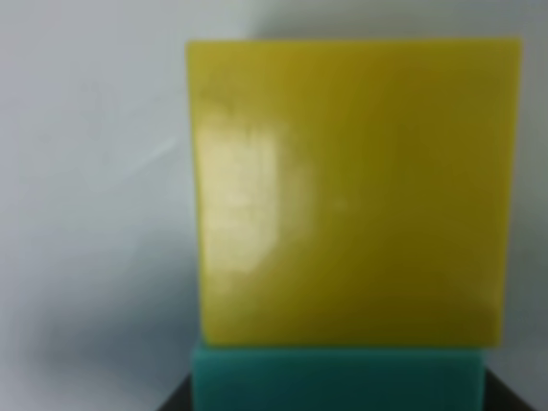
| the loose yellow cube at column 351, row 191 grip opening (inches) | 2 |
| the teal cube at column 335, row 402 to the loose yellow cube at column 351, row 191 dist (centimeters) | 3 |
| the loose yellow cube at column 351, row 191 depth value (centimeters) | 9 |
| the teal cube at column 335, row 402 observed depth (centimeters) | 9 |
